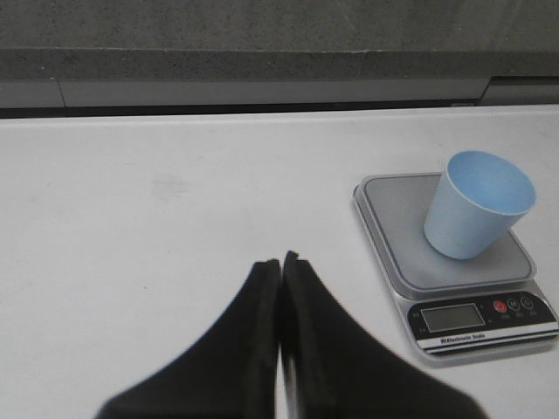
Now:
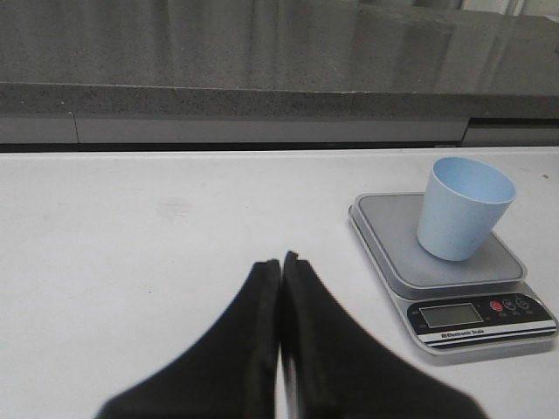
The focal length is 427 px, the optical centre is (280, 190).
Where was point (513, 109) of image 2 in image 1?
[540, 66]
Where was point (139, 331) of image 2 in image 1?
[135, 334]
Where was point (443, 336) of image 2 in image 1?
[442, 341]
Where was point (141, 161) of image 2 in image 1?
[133, 129]
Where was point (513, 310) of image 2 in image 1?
[517, 311]
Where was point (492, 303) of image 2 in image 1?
[495, 303]
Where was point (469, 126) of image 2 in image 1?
[490, 83]
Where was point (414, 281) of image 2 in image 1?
[416, 282]
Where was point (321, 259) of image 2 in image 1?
[323, 249]
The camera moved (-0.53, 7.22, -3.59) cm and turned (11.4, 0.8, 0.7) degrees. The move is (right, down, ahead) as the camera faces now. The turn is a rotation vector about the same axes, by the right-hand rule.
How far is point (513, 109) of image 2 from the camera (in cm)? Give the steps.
In image 1: (540, 66)
Lens distortion: small
Without the rotation = (540, 66) rotated by (-11.4, -0.8, -0.7) degrees = (522, 152)
Disparity in y = 152 - 109 = 43 px
Pixels from centre = 152 - 190 = -38 px
Depth = (focal length * move down - pixels from centre * move ahead) / disparity = (427 * 7.22 - (-38) * (-3.59)) / 43 = (3082.94 - 136.42) / 43 = 2946.52 / 43 = 68.5 cm
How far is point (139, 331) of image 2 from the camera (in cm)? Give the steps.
In image 1: (135, 334)
Lens distortion: small
Without the rotation = (135, 334) rotated by (-11.4, -0.8, -0.7) degrees = (117, 440)
Disparity in y = 440 - 331 = 109 px
Pixels from centre = 440 - 190 = 250 px
Depth = (focal length * move down - pixels from centre * move ahead) / disparity = (427 * 7.22 - 250 * (-3.59)) / 109 = (3082.94 - (-897.5)) / 109 = 3980.44 / 109 = 36.5 cm
